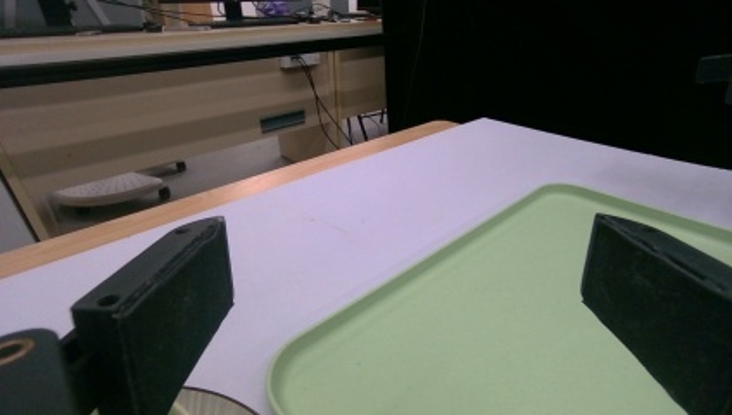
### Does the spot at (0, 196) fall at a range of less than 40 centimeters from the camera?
no

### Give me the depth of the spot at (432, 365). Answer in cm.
22.4 centimeters

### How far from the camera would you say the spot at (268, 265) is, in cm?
31.9 centimeters

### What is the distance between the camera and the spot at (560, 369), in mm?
220 millimeters

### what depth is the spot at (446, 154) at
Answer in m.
0.535 meters

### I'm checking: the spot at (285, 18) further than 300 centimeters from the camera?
no

